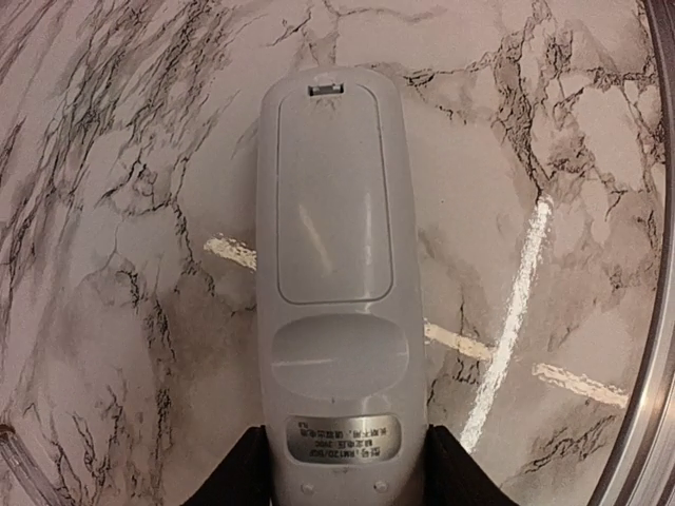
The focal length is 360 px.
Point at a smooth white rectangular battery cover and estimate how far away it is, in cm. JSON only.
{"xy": [335, 194], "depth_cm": 8.5}
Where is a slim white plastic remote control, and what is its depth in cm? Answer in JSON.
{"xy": [333, 264], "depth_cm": 8.3}
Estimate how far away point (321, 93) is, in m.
0.091
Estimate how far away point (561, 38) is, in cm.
13.8
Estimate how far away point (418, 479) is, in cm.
6.8
